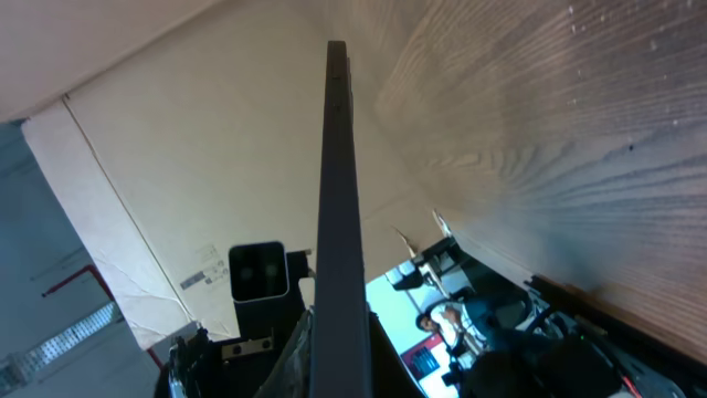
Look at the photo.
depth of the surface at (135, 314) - 35 inches
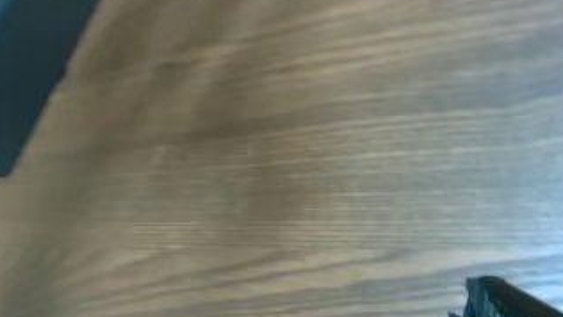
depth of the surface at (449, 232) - 13 inches
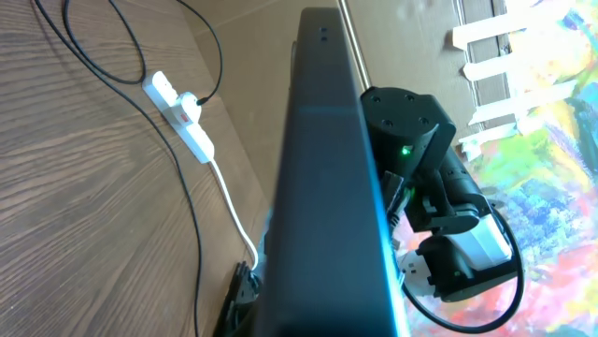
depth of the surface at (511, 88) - 37 inches
